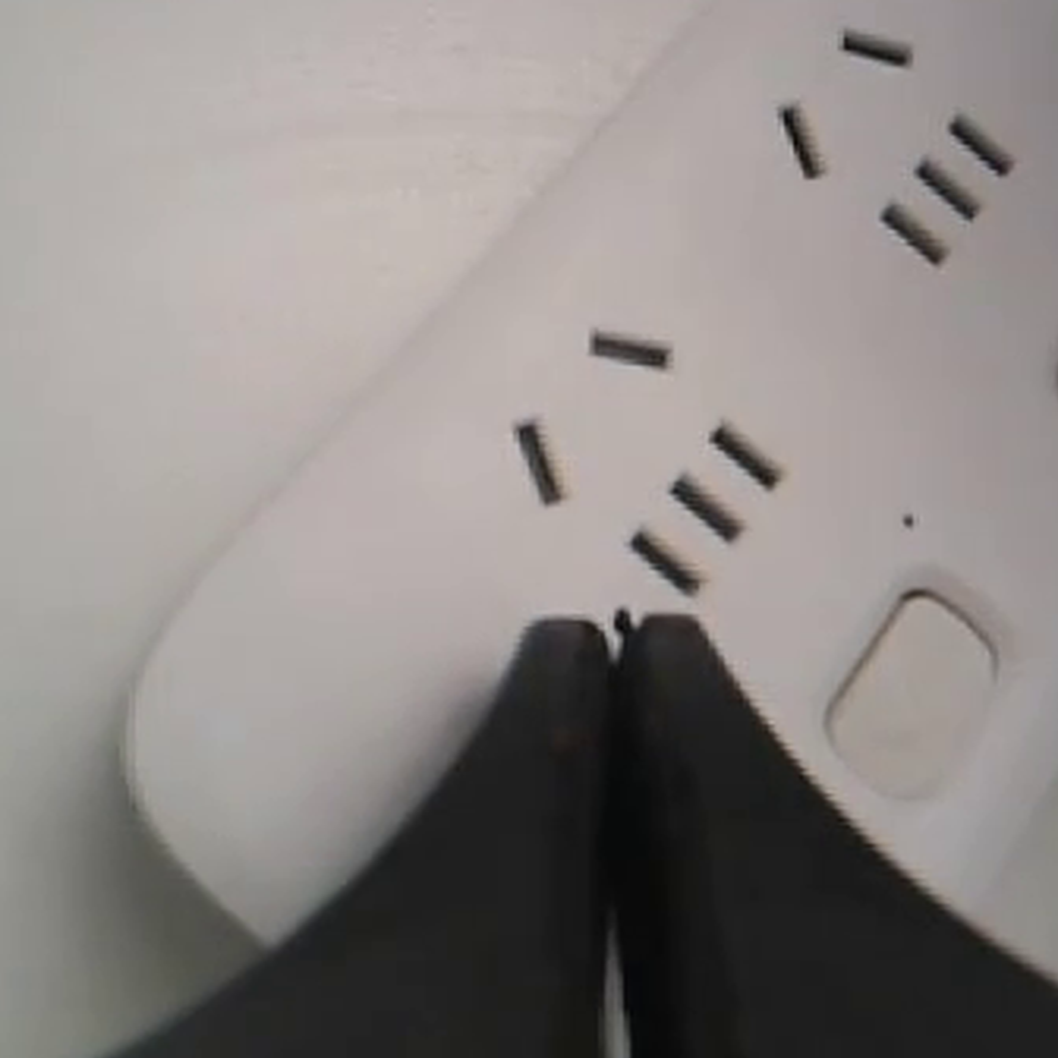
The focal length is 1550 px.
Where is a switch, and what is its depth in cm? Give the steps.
Pixel: (905, 694)
Edge pixels: (863, 779), (968, 622)
Span in the image = sqrt((968 - 863)^2 + (779 - 622)^2) = 189 px
Actual span: about 1.8 cm
Depth = focal length * actual span / span in the image = 1550 * 1.8 / 189 = 14.8 cm
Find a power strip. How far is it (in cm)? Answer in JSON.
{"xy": [376, 681], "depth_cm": 12.9}
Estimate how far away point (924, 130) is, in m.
0.160
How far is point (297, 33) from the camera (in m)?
0.166
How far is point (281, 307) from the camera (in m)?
0.158
